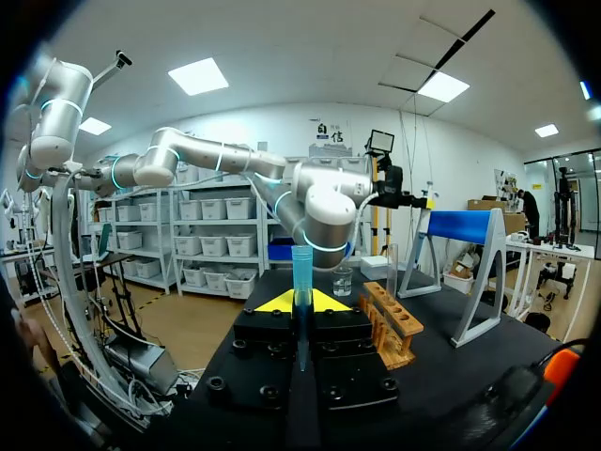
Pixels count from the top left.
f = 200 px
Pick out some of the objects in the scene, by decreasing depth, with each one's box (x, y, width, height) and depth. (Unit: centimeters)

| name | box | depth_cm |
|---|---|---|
| white storage bin | [136, 258, 25, 20] | 213.1 |
| white storage bin | [183, 266, 24, 21] | 209.5 |
| white storage bin | [179, 200, 23, 20] | 208.9 |
| white storage bin | [201, 199, 25, 21] | 208.8 |
| white storage bin | [225, 197, 29, 23] | 207.5 |
| white storage bin | [226, 233, 31, 24] | 207.1 |
| white storage bin | [200, 236, 27, 21] | 206.2 |
| white storage bin | [205, 266, 28, 26] | 202.9 |
| white storage bin | [176, 236, 26, 20] | 202.4 |
| white storage bin | [139, 199, 29, 23] | 200.0 |
| white storage bin | [224, 269, 33, 30] | 190.5 |
| cardboard box | [450, 260, 21, 19] | 179.8 |
| white storage bin | [443, 272, 31, 22] | 165.0 |
| wooden test tube rack | [360, 282, 64, 88] | 31.7 |

